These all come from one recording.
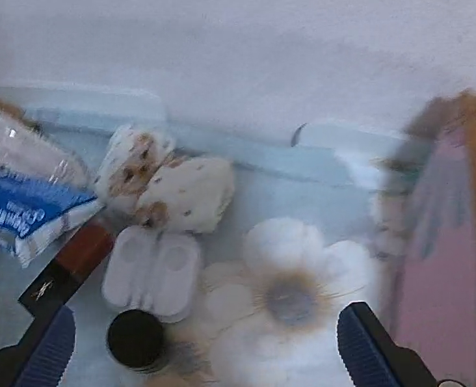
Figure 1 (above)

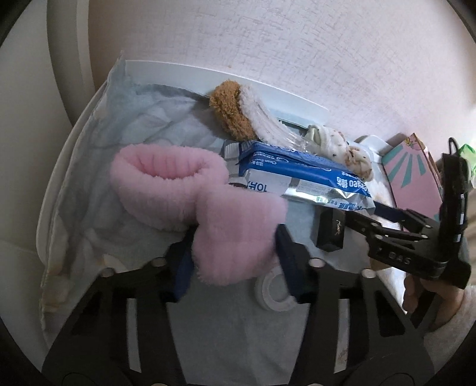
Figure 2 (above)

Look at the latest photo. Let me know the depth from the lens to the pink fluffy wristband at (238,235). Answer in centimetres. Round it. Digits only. 10
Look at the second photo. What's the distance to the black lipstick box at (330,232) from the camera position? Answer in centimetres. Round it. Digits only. 17
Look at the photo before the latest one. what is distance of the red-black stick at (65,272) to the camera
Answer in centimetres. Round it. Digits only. 23
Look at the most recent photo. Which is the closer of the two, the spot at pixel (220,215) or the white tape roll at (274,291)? spot at pixel (220,215)
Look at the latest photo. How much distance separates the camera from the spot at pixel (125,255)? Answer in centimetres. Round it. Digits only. 12
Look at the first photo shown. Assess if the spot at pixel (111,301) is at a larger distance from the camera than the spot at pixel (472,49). Yes.
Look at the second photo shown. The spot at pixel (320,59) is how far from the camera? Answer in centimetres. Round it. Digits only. 15
